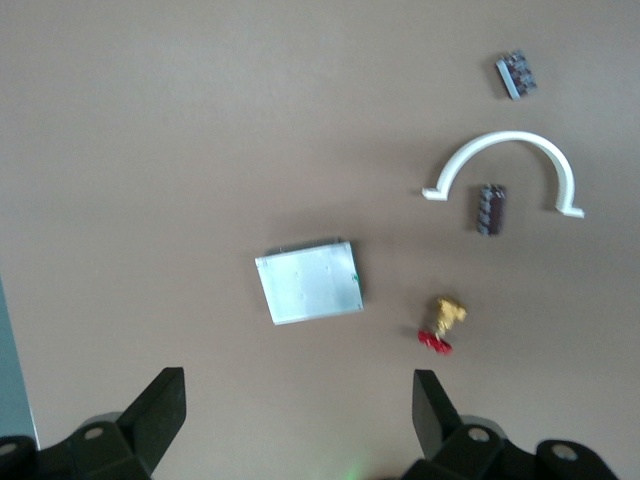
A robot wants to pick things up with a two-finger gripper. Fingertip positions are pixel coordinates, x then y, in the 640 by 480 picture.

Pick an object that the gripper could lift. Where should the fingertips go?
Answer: [[492, 88], [532, 64]]

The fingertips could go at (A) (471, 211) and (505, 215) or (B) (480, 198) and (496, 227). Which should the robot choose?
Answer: A

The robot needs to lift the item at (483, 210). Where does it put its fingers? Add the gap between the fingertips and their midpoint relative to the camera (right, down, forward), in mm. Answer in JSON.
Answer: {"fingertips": [[470, 208], [506, 208]], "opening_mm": 47, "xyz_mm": [218, -47, 508]}

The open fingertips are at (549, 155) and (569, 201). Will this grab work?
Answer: No

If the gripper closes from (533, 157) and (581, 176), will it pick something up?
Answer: No

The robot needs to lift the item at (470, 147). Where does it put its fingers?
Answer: [[511, 147], [516, 123]]

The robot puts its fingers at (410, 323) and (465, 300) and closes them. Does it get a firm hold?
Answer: Yes

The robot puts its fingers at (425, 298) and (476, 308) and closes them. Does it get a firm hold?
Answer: Yes

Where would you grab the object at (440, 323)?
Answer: [[428, 316], [453, 324]]

